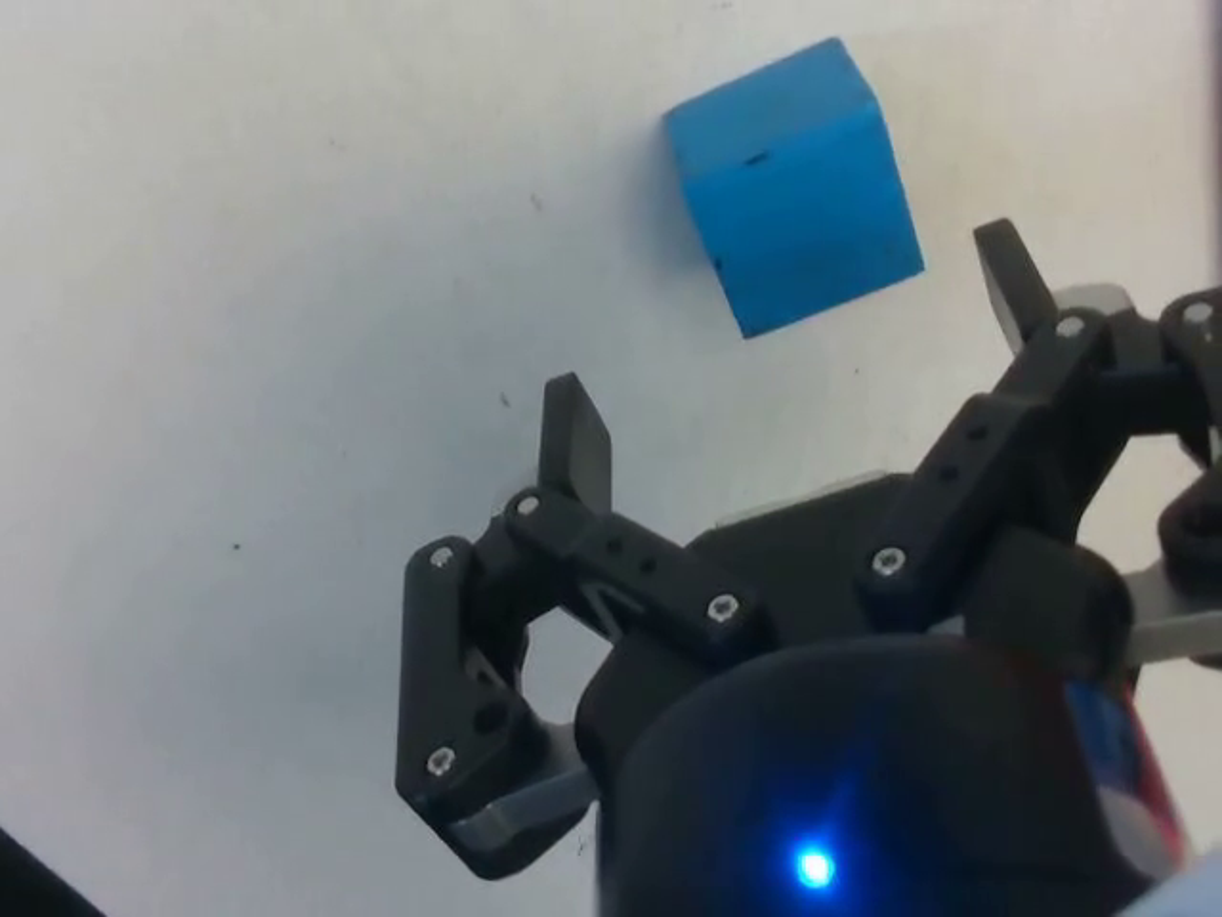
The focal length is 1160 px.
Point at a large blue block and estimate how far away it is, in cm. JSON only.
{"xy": [783, 151], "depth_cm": 27.6}
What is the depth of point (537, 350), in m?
0.368
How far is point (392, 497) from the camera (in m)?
0.404
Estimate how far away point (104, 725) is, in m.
0.471
